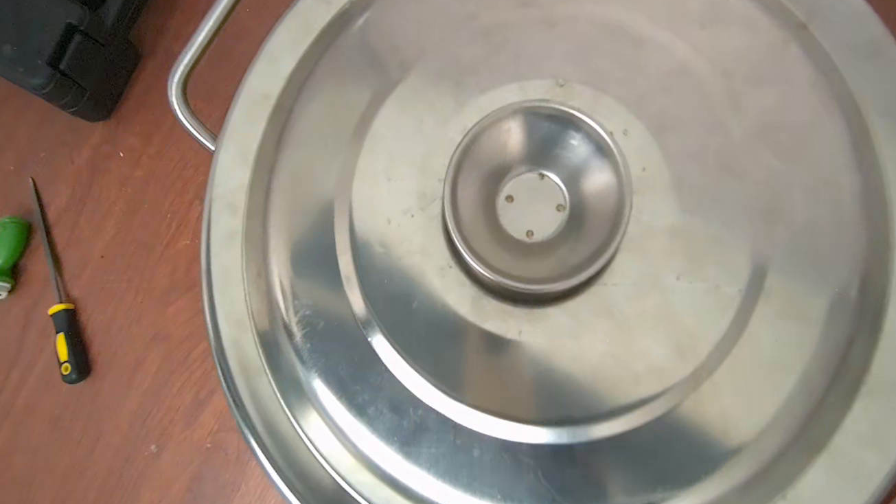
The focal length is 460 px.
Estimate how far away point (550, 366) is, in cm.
16.2
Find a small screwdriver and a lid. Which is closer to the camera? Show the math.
Small screwdriver: pixel (73, 362), depth: about 35.4 cm
Lid: pixel (590, 348), depth: about 16.1 cm
Compare the depths: 16.1 < 35.4
Answer: lid
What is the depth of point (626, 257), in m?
0.16
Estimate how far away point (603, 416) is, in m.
0.16
